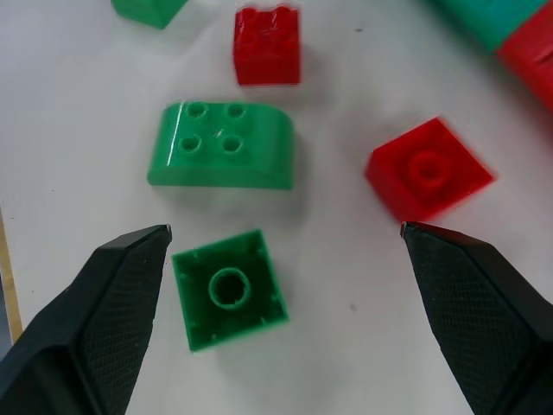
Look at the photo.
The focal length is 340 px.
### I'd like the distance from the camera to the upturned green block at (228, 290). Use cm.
12.0 centimetres

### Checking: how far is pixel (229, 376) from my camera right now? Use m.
0.130 metres

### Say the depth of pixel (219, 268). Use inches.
4.8 inches

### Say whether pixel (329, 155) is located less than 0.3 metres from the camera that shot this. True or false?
true

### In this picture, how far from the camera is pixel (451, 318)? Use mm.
77 millimetres

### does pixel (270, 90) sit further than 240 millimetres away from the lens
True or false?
false

